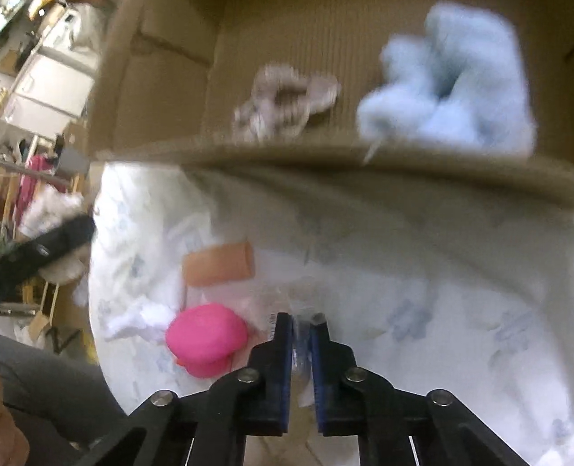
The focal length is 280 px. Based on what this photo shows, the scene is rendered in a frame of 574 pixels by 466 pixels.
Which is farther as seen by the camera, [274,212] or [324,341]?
[274,212]

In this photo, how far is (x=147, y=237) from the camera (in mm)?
216

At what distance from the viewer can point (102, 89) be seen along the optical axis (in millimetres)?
128

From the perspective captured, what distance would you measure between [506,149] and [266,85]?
147 mm

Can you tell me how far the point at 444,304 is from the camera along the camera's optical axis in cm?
11.5

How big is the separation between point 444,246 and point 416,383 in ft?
0.229

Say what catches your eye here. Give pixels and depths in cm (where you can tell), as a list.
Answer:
- thin clear plastic packet (300, 323)
- orange tube (218, 264): 16.5 cm
- pink round lid (207, 336): 13.7 cm

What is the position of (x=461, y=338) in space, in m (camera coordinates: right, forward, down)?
(0.085, 0.108, 0.050)

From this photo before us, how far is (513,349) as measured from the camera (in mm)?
93

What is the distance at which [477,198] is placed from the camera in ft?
0.332

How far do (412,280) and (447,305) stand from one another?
2.2 cm

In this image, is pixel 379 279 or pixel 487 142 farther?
pixel 379 279

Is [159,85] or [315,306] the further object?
[159,85]

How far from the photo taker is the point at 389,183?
125 mm

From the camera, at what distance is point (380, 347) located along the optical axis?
0.125m

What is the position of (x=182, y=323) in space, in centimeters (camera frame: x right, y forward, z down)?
(-6.1, 14.7, 5.2)

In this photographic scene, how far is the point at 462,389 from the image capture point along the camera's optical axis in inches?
3.95

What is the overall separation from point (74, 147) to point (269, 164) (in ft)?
6.941
